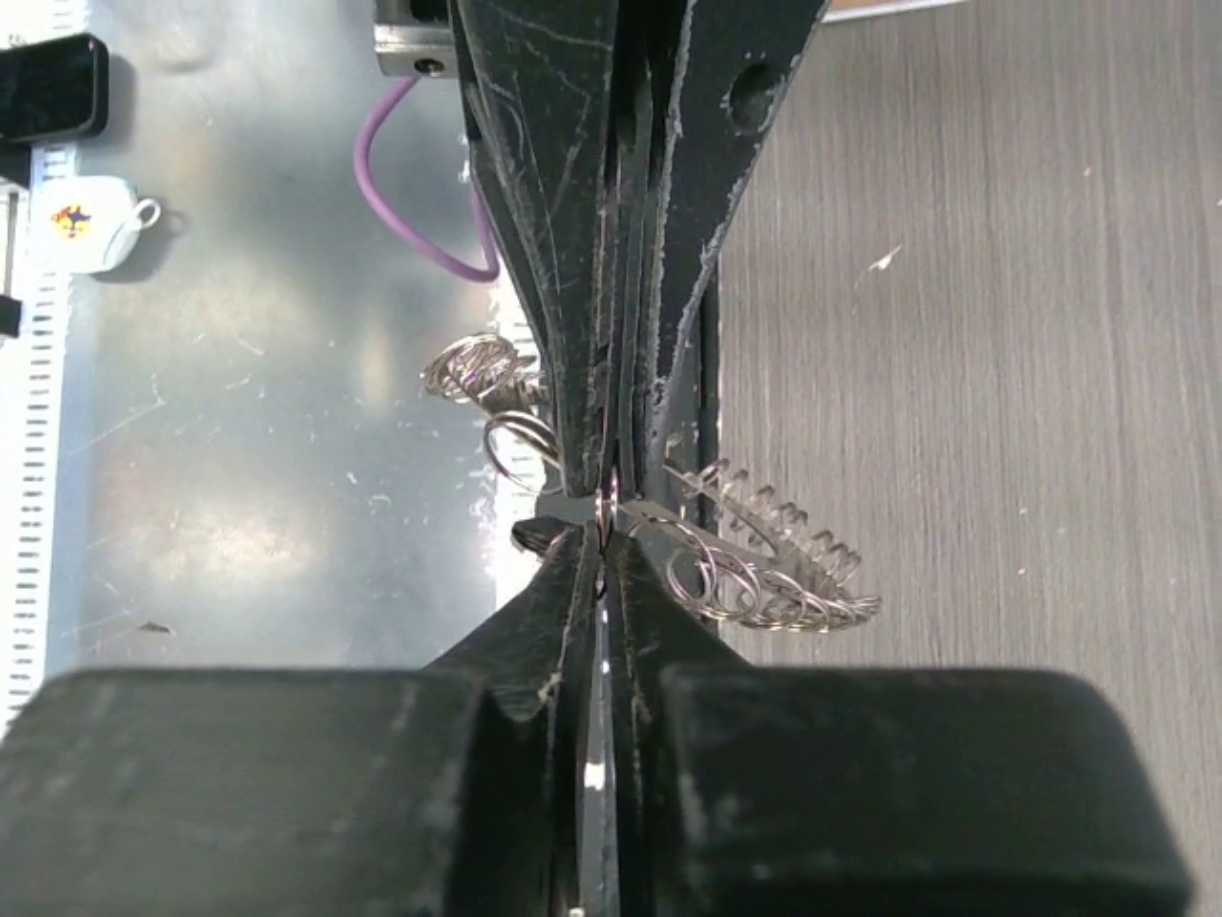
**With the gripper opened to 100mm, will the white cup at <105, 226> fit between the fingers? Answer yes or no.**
yes

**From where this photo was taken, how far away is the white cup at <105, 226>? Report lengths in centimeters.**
51.1

